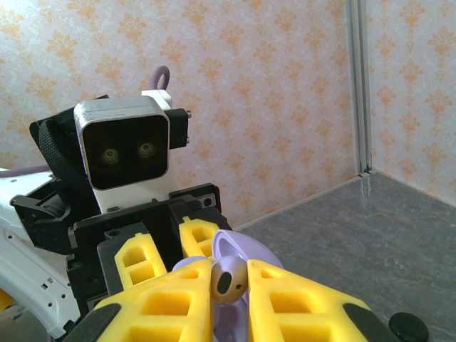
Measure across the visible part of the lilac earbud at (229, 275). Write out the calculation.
Real size ≈ 1.5 cm
Endpoints: (229, 256), (229, 304)
Size in pixels = 304 - 256 = 48 px
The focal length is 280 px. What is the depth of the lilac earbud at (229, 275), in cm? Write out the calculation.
Depth = focal length · real size / size in pixels = 280 · 1.5 / 48 = 8.8 cm
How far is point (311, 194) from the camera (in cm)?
88.6
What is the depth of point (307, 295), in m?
0.069
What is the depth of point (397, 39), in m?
0.646
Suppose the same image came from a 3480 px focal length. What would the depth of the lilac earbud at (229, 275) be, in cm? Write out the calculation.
Depth = focal length · real size / size in pixels = 3480 · 1.5 / 48 = 108.8 cm
